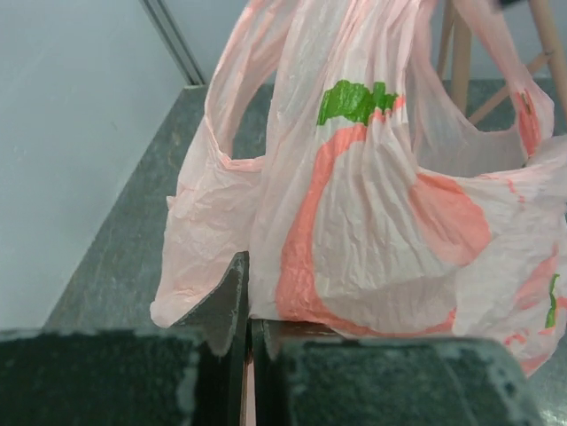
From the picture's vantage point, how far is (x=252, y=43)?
0.147 m

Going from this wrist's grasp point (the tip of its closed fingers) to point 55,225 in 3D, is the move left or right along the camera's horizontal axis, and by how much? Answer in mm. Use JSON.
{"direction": "left", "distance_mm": 334}

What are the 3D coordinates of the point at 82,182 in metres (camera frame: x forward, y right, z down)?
(0.592, -0.322, -0.049)

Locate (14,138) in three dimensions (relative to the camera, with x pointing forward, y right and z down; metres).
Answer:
(0.487, -0.360, -0.101)

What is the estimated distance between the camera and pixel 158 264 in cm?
55.2

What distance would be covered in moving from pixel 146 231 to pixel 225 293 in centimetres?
53.3

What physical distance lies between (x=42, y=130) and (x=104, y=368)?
0.607m

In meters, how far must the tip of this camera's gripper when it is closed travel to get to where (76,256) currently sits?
0.555

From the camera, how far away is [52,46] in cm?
51.9

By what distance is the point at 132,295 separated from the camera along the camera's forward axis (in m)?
0.533

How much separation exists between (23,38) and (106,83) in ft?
0.458

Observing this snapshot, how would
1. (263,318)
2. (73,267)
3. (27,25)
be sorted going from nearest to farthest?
(263,318) → (27,25) → (73,267)

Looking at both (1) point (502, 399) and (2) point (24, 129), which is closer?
(1) point (502, 399)

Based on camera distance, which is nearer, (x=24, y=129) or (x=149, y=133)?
(x=24, y=129)

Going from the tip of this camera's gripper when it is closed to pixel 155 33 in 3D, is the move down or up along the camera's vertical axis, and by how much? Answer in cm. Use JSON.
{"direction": "up", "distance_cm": 35.2}

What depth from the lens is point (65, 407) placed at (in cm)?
2.8

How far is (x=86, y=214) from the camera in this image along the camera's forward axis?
0.605 meters

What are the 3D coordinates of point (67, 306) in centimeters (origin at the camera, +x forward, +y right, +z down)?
(55.5, -32.6, 14.1)

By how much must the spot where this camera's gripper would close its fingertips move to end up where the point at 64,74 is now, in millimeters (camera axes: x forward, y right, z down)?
(392, -311, -222)

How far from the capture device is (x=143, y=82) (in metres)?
0.684

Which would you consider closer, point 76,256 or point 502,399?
point 502,399

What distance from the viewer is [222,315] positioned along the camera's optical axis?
0.086m

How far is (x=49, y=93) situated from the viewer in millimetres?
524

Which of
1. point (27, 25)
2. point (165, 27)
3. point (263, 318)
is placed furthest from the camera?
point (165, 27)

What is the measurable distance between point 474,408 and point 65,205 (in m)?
0.643

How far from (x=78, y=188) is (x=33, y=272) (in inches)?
5.58

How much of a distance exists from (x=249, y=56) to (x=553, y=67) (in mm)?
387
